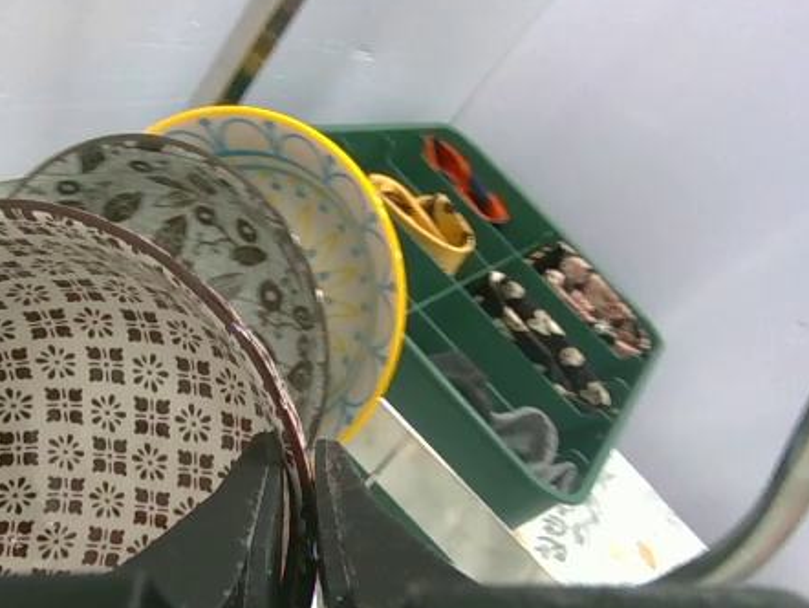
In a straight line, how far is the dark grey patterned bowl near (x=156, y=185) from the fingertips?
A: 0.05 m B: 0.11 m
B
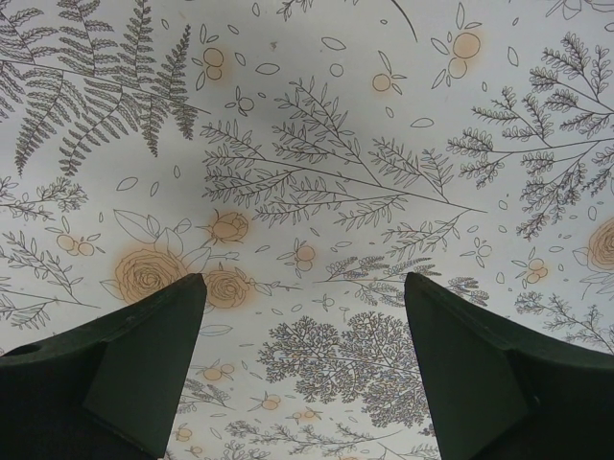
In a straight line, how far is the lemon-print cloth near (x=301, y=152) from the fingertips?
A: 0.13 m B: 0.07 m
B
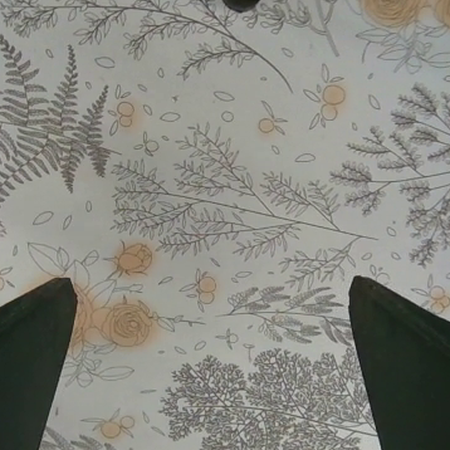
In a straight line, how far is the lemon-print cloth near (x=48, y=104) from the fingertips?
A: 0.11 m B: 0.27 m C: 0.42 m D: 0.17 m
D
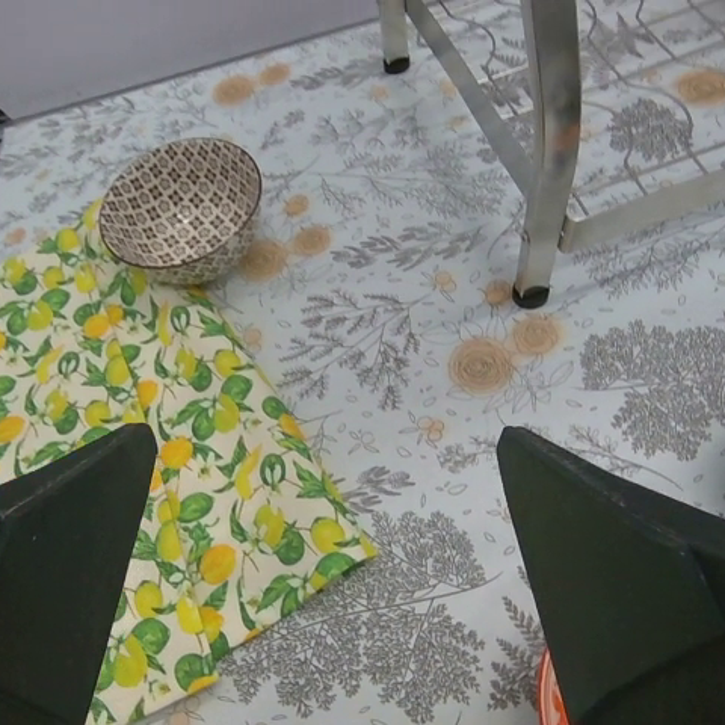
In a straight line, how far is the dark grey patterned bowl near (x=177, y=218) from the fingertips?
A: 0.36 m B: 0.56 m
A
